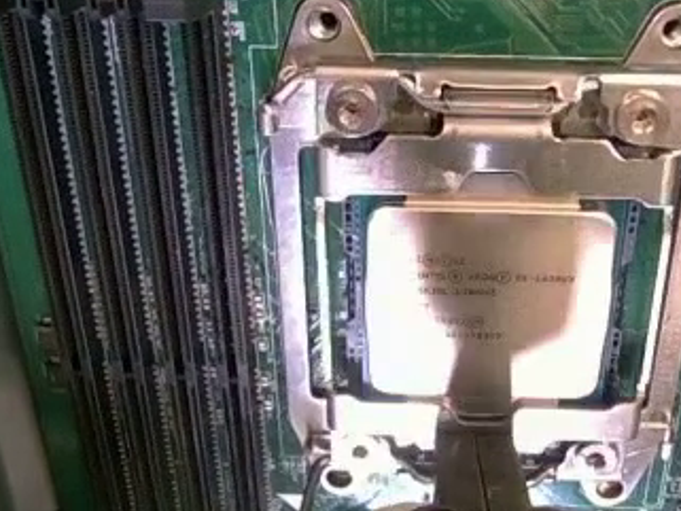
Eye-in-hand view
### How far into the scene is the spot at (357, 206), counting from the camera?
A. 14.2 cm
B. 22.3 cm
A.

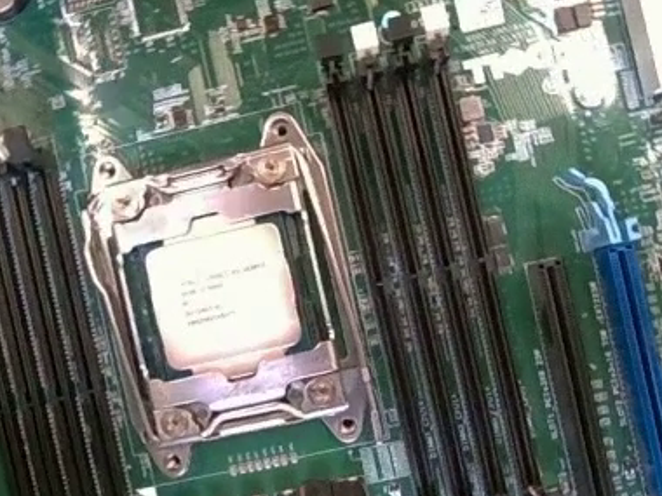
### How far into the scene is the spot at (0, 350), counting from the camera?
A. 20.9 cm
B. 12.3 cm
A.

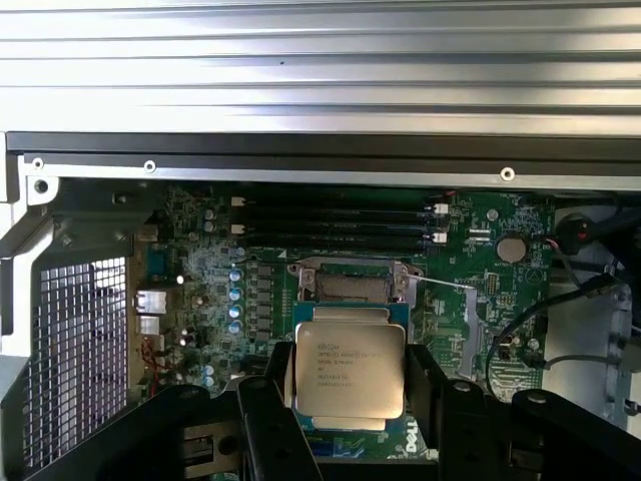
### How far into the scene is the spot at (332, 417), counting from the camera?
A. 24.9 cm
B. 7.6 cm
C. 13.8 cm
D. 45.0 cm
C.

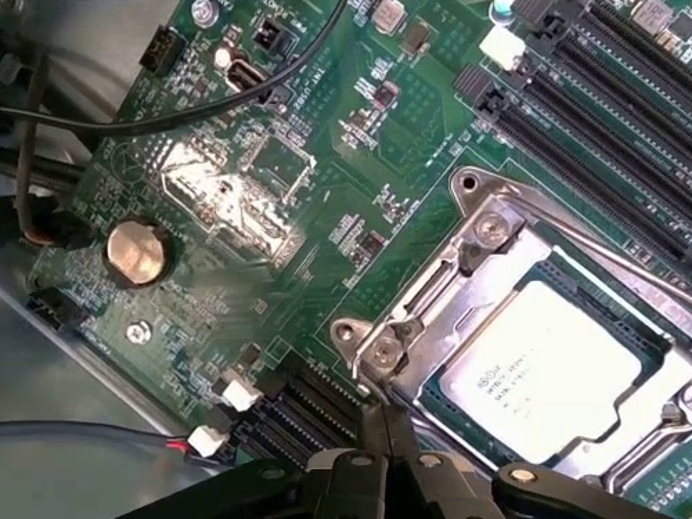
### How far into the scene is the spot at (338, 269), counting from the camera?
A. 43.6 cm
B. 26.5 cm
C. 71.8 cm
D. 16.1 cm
D.

